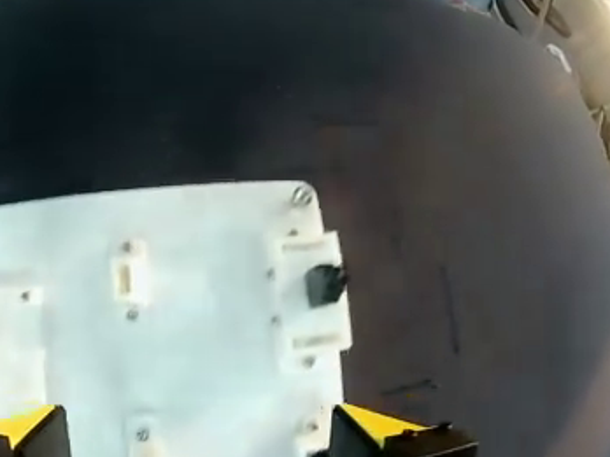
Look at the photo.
Which object, the spot at pixel [418, 258] or the spot at pixel [467, 77], has more distance to the camera?
The spot at pixel [467, 77].
Which object, the spot at pixel [186, 154] or the spot at pixel [6, 323], has more distance to the camera?
The spot at pixel [186, 154].
i need the depth for the spot at pixel [188, 9]
Answer in m.
0.216 metres.
Estimate the real-world distance between the spot at pixel [97, 18] and the spot at pixel [418, 258]. Answer in m.
0.254 metres.
Find the depth of the spot at pixel [353, 221]. Answer in m.
0.196 metres.
How far do you reckon the spot at pixel [353, 221] is from the spot at pixel [467, 77], in m?
0.188 metres.
For this image, determine the depth of the spot at pixel [97, 18]. Answer in m.
0.196 metres.
Not the pixel distance, the real one: how far is the spot at pixel [6, 323] from the spot at pixel [188, 9], in m?
0.225 metres.
